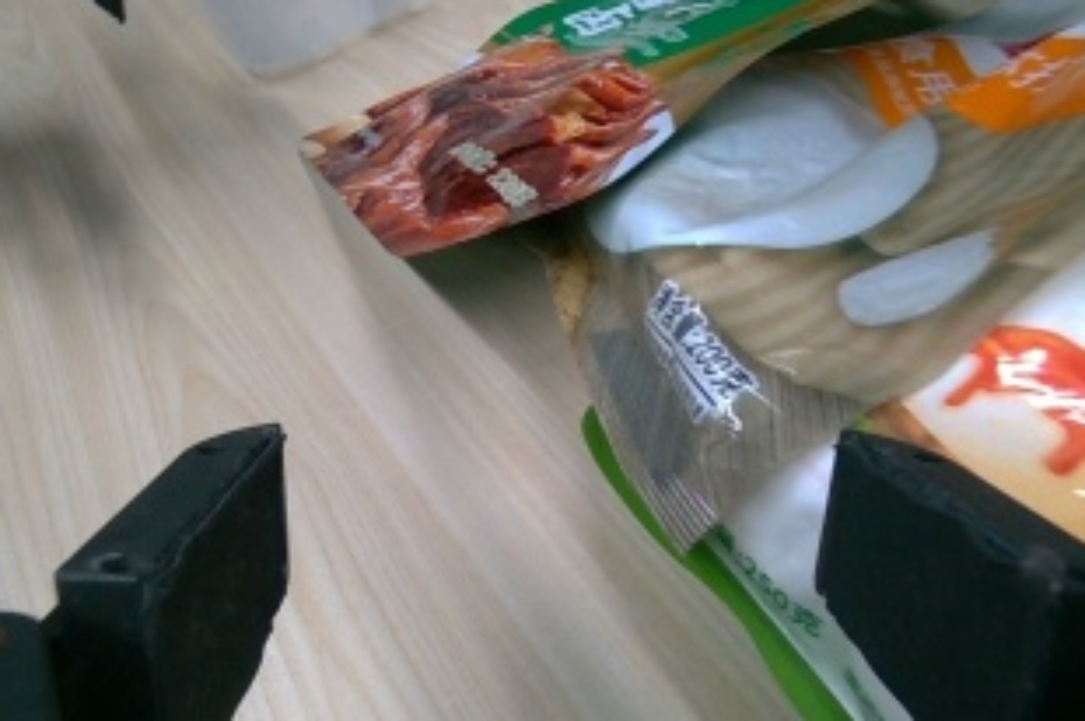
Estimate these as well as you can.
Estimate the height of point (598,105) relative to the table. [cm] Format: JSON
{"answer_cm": 3.1}
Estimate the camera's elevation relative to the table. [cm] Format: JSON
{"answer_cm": 15.6}
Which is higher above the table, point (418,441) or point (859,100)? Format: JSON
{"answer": "point (859,100)"}
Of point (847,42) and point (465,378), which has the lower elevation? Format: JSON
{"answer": "point (465,378)"}
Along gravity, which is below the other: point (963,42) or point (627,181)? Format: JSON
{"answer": "point (963,42)"}
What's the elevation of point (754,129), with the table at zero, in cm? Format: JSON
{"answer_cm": 3.3}
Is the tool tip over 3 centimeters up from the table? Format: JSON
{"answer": true}
